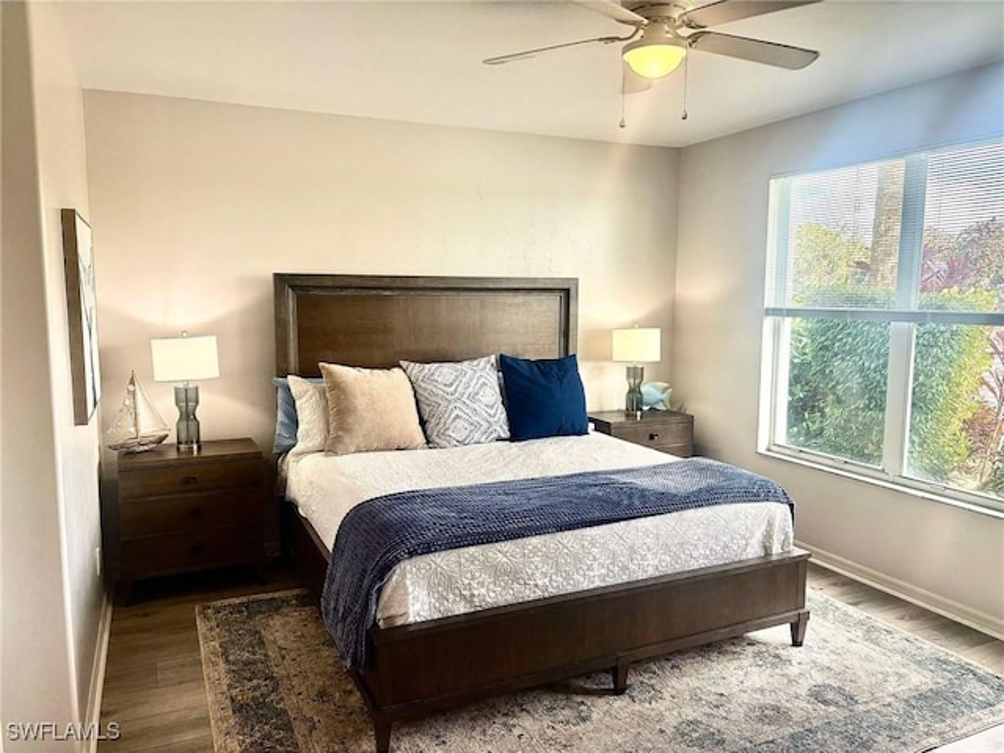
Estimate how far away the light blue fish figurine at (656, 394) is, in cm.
512.1
